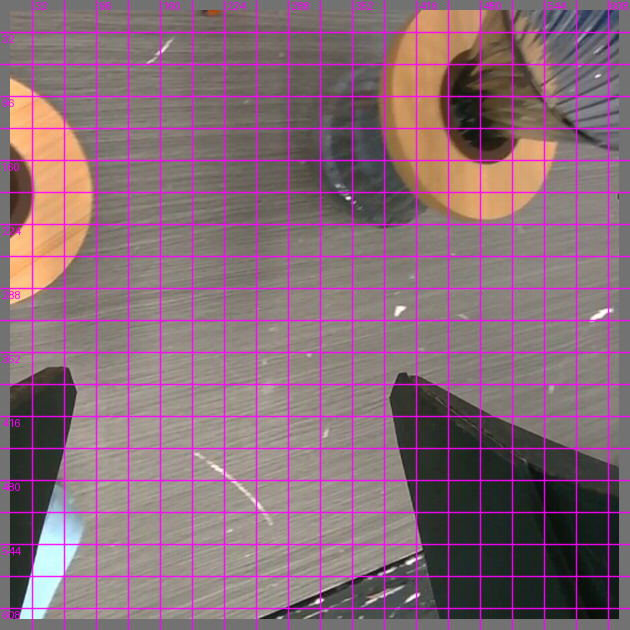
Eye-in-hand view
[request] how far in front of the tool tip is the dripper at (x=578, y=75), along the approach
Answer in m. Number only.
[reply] 0.178
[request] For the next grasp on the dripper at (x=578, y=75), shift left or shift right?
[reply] right
